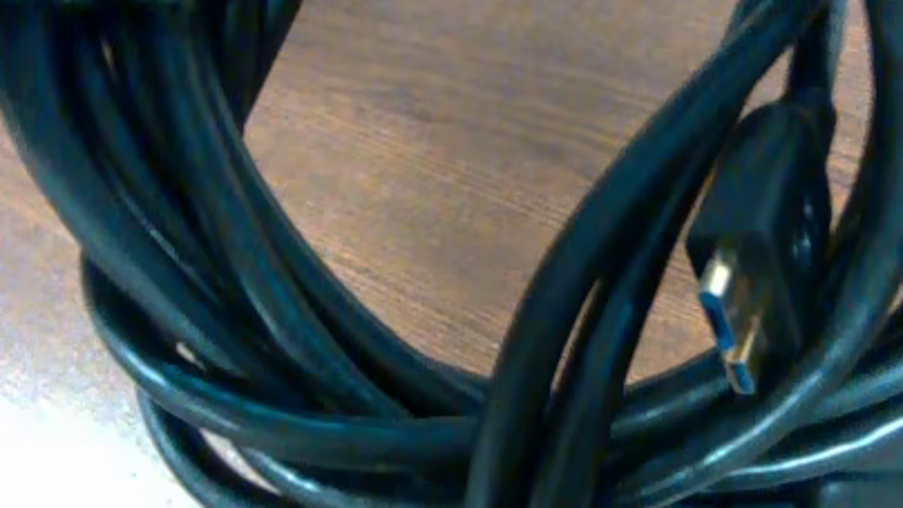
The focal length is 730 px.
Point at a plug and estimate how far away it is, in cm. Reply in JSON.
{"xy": [758, 233], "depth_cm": 7.0}
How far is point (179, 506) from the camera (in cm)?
23.4
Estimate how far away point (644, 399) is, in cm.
8.3
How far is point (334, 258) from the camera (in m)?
0.258
